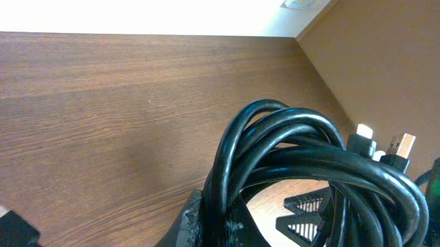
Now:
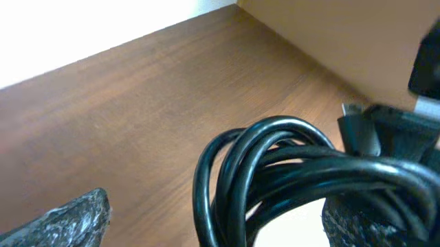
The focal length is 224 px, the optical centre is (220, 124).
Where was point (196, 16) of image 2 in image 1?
[260, 36]
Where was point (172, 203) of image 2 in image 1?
hidden
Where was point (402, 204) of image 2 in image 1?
moved
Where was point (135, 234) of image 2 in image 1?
[154, 213]
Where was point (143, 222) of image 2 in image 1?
[163, 205]
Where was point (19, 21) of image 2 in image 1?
out of view
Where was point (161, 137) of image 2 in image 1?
[200, 134]
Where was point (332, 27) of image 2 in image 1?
[376, 94]
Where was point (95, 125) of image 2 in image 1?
[148, 99]
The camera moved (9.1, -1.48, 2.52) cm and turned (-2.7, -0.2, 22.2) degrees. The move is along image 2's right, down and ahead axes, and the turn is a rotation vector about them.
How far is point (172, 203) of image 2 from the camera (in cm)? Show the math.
Match in image 1: hidden, so can't triangulate
Depth ≈ 40.9 cm
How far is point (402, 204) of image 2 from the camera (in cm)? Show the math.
Match in image 1: it moved, so can't triangulate
Depth ≈ 9.9 cm
